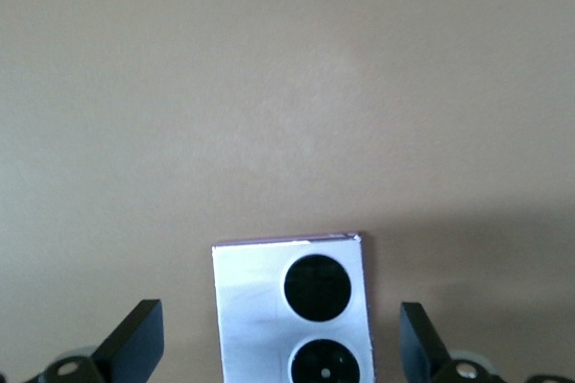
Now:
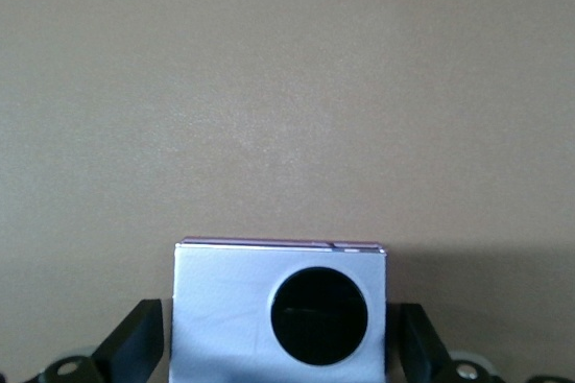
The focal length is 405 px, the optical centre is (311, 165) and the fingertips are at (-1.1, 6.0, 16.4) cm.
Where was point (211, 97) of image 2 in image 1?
[212, 128]
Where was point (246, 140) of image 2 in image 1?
[251, 161]
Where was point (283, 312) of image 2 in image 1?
[292, 287]
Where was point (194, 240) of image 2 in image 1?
[224, 243]
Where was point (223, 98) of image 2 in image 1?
[226, 129]
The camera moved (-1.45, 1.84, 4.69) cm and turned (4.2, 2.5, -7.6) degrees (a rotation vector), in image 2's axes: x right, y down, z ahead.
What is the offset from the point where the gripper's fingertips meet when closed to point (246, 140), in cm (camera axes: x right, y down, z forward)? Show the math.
Match in image 1: (251, 161)
Lens distortion: small
With the camera's turn undone = (251, 161) rotated by (-4.2, -2.5, 7.6) degrees = (232, 182)
Shift in y = 182 − 140 = 42 px
Pixels from centre = 182 − 165 = 17 px
Depth = (focal length × move down − pixels from centre × move ahead) ÷ shift = (405 × 1.84 − 17 × 4.69) ÷ 42 = (745.2 − 79.73) ÷ 42 = 665.47 ÷ 42 = 15.8 cm
Right of the camera = (x − centre x) × depth ÷ focal length = (246 − 311) × 15.8 ÷ 405 = -2.5 cm
Down from the camera = (y − centre y) × depth ÷ focal length = (140 − 165) × 15.8 ÷ 405 = -1.0 cm
Offset = (right, down, depth) − fingertips = (-2.5, -1.0, 15.8) − (-1.1, 6.0, 16.4) = (-1.4, -7.0, -0.6) cm
Between the fingers? no
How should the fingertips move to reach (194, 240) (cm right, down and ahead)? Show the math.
Match in image 1: (224, 243)
Lens distortion: small
With the camera's turn undone = (224, 243) rotated by (-4.2, -2.5, 7.6) degrees = (192, 261)
Shift in y = 261 − 240 = 21 px
Pixels from centre = 261 − 165 = 96 px
Depth = (focal length × move down − pixels from centre × move ahead) ÷ shift = (405 × 1.84 − 96 × 4.69) ÷ 21 = (745.2 − 450.24) ÷ 21 = 294.96 ÷ 21 = 14.0 cm
Right of the camera = (x − centre x) × depth ÷ focal length = (194 − 311) × 14.0 ÷ 405 = -4.0 cm
Down from the camera = (y − centre y) × depth ÷ focal length = (240 − 165) × 14.0 ÷ 405 = 2.6 cm
Offset = (right, down, depth) − fingertips = (-4.0, 2.6, 14.0) − (-1.1, 6.0, 16.4) = (-2.9, -3.4, -2.4) cm
Between the fingers? no
